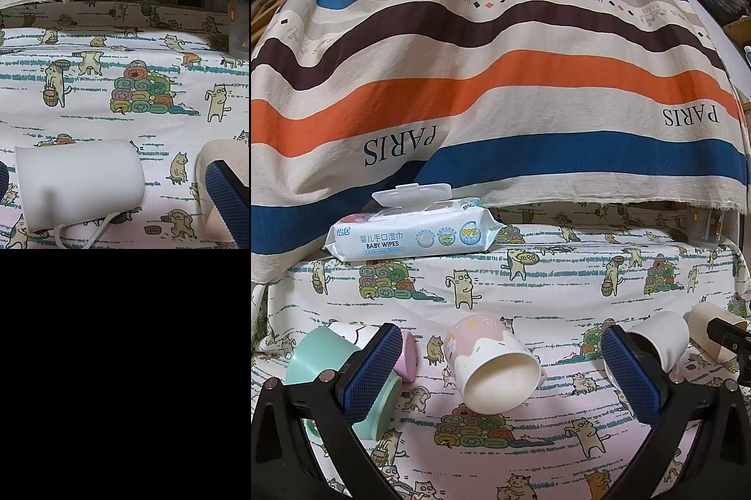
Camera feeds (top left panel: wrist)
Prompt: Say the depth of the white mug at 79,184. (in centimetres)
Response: about 18.9 cm

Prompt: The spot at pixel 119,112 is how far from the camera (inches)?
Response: about 10.9 in

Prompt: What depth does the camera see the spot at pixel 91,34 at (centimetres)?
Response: about 32.7 cm

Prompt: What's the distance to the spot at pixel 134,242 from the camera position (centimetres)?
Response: about 20.6 cm

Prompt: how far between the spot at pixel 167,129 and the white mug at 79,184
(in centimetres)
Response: about 14.4 cm

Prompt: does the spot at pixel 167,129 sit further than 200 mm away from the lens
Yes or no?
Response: yes

